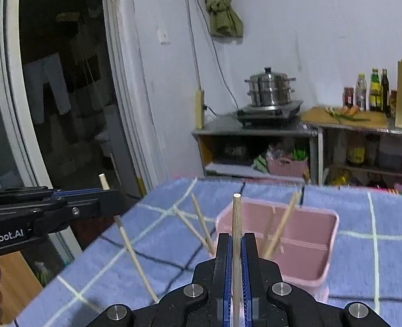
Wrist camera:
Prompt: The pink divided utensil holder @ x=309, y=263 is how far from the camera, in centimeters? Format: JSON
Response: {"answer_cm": 25.5}

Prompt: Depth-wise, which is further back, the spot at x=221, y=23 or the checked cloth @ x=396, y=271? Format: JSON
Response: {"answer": "spot at x=221, y=23"}

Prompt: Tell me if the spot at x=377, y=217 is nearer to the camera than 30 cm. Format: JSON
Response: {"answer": false}

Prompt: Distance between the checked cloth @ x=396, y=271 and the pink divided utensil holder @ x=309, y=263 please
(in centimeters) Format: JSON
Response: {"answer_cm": 19.1}

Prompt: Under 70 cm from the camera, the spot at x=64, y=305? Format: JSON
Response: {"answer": true}

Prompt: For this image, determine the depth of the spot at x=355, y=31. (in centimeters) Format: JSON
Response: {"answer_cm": 110.7}

